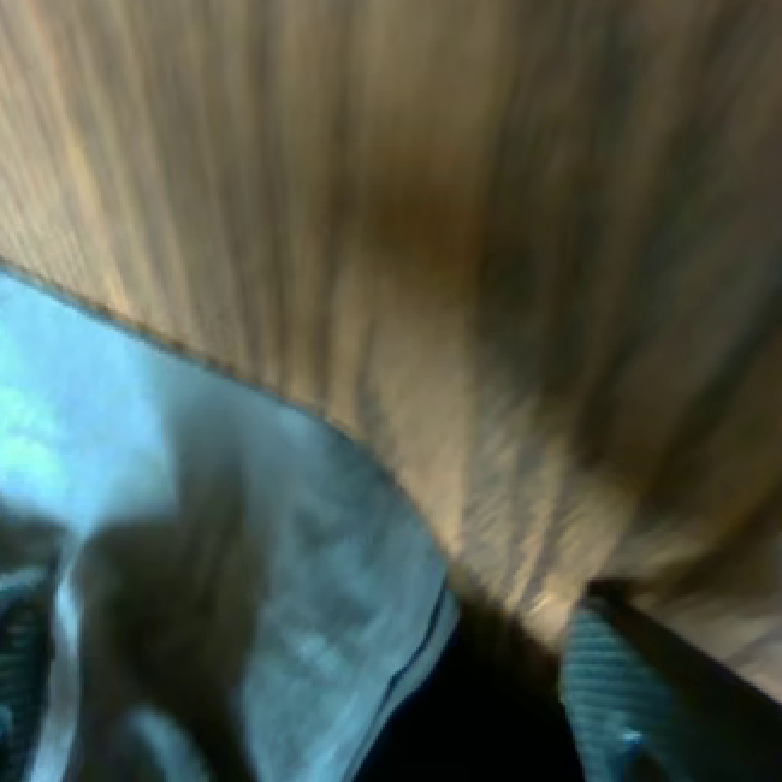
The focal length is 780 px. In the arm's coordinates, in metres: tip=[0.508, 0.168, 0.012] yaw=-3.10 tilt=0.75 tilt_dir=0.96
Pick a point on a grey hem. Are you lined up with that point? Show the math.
Grey hem: pixel (244, 566)
Going straight down, the gripper lands at: (371, 515)
Error right in the picture ≈ -0.013 m
Error up in the picture ≈ -0.011 m
Picture right, in the arm's axes = (cos(yaw), sin(yaw)) = (cos(-3.10), sin(-3.10)) = (-0.999, -0.042)
Picture up, in the arm's axes = (-sin(yaw), cos(yaw)) = (0.042, -0.999)
Move = error right × picture right + error up × picture up = -0.013 × (-0.999, -0.042) + (-0.011) × (0.042, -0.999) = (0.013, 0.012) m
New position = tip + move = (0.508, 0.168) + (0.013, 0.012) = (0.521, 0.180) m
Distance to move = √(0.013² + 0.012²) = 0.018 m
Lined up (within 0.02 m)? 0.018 < 0.02, so yes
